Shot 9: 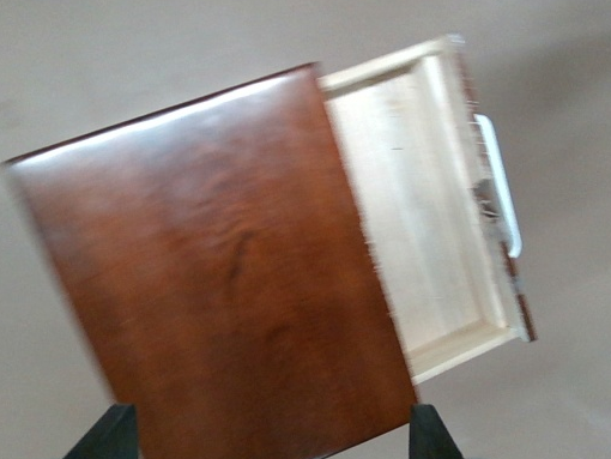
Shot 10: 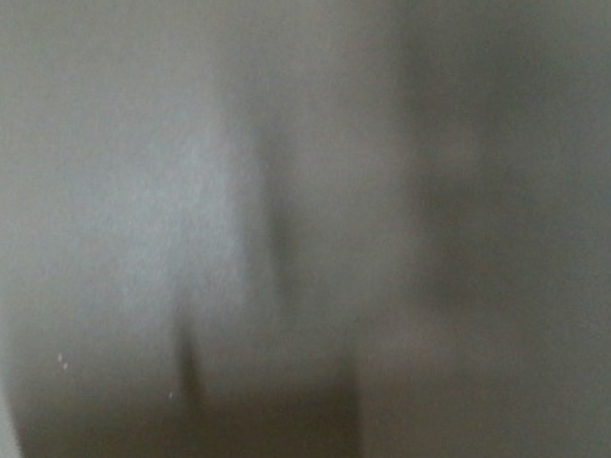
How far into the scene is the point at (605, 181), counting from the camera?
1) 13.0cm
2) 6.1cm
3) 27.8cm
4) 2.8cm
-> 3) 27.8cm
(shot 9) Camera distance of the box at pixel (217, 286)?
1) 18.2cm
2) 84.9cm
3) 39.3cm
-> 3) 39.3cm
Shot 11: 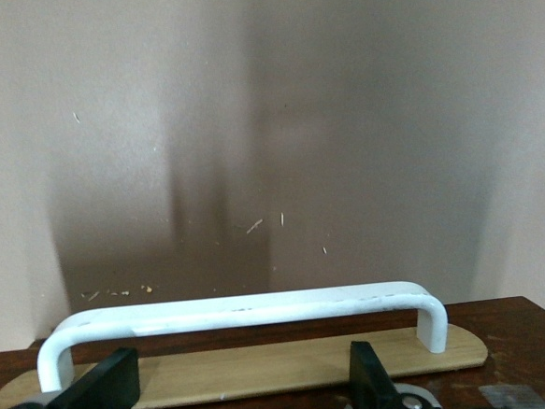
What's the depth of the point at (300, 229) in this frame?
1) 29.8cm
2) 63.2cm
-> 1) 29.8cm
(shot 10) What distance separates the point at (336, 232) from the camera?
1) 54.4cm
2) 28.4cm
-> 2) 28.4cm
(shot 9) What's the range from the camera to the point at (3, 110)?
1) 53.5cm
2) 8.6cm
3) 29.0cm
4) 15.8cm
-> 1) 53.5cm
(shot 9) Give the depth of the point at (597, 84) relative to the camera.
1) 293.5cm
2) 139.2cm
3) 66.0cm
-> 3) 66.0cm
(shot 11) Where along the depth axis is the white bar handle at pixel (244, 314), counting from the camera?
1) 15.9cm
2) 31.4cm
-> 1) 15.9cm
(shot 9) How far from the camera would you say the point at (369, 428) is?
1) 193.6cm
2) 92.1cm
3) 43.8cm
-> 3) 43.8cm
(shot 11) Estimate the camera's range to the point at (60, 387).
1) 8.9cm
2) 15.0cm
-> 2) 15.0cm
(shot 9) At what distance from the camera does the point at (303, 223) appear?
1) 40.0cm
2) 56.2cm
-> 1) 40.0cm
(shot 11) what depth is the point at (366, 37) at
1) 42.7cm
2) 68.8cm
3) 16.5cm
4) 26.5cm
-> 4) 26.5cm
